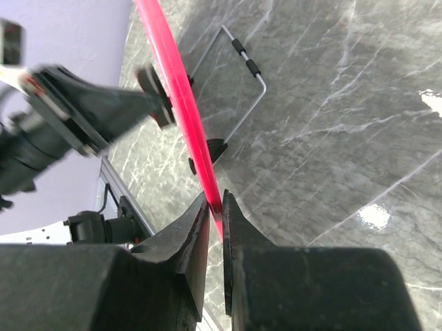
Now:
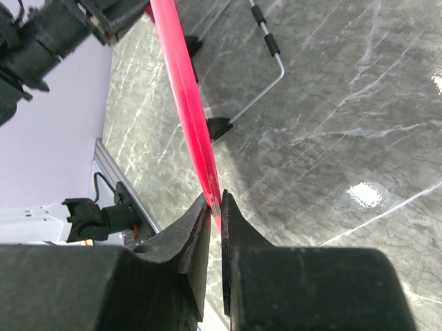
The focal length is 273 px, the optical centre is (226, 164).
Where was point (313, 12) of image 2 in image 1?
[296, 24]
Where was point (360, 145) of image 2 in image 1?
[343, 140]
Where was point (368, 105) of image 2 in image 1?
[348, 102]
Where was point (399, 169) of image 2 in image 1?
[379, 159]
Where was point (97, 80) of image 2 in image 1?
hidden
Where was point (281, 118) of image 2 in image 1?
[271, 121]
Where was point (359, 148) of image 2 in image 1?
[342, 143]
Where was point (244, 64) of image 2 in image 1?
[237, 75]
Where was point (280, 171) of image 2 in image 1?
[272, 171]
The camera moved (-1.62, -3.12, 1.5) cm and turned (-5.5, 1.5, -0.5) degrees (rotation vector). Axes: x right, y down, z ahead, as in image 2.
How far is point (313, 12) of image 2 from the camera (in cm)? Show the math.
Same point in image 1: (296, 24)
Lens distortion: small
With the camera's turn undone = (296, 24) rotated by (5.5, -1.5, 0.5) degrees = (294, -9)
Parallax in y = -9 - 12 = -21 px
Pixels from centre = -9 - 164 = -173 px
Depth = (focal length * move down - pixels from centre * move ahead) / parallax = (273 * (-3.12) - (-173) * 1.5) / (-21) = (-851.76 - (-259.5)) / (-21) = -592.26 / (-21) = 28.2 cm
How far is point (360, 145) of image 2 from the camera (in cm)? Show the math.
Same point in image 1: (343, 140)
Lens distortion: small
With the camera's turn undone = (343, 140) rotated by (5.5, -1.5, 0.5) degrees = (336, 115)
Parallax in y = 115 - 145 = -30 px
Pixels from centre = 115 - 164 = -49 px
Depth = (focal length * move down - pixels from centre * move ahead) / parallax = (273 * (-3.12) - (-49) * 1.5) / (-30) = (-851.76 - (-73.5)) / (-30) = -778.26 / (-30) = 25.9 cm
